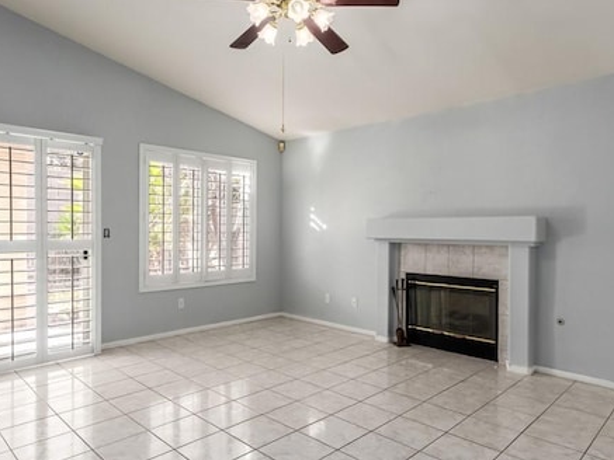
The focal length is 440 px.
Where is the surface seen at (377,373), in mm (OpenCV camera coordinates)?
(645, 1341, 4110)

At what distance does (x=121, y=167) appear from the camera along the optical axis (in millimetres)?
4796

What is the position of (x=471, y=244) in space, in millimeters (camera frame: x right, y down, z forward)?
(1686, 153, 4615)

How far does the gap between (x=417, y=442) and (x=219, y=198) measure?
3933 mm

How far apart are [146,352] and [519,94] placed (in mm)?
4610

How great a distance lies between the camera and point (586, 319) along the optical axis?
3.98m

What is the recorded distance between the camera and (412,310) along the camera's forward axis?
5099 millimetres

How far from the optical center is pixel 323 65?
4.24 metres

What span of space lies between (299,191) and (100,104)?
9.33 ft

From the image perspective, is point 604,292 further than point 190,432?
Yes

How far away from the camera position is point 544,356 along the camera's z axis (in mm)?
4207

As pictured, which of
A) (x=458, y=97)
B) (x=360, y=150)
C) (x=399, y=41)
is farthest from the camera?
(x=360, y=150)

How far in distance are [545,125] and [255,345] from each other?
3711mm

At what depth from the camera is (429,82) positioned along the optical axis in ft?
14.1

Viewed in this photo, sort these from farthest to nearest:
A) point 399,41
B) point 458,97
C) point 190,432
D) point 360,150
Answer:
point 360,150
point 458,97
point 399,41
point 190,432

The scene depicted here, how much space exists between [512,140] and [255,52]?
264 cm

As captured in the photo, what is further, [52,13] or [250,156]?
[250,156]

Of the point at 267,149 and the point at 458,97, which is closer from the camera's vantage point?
the point at 458,97

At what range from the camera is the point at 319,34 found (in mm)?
2808

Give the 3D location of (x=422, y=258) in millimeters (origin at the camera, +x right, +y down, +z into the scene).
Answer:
(1287, 326, 5007)

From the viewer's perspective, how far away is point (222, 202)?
19.1ft

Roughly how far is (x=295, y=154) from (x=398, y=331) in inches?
114

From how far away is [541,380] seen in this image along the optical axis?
13.1 ft
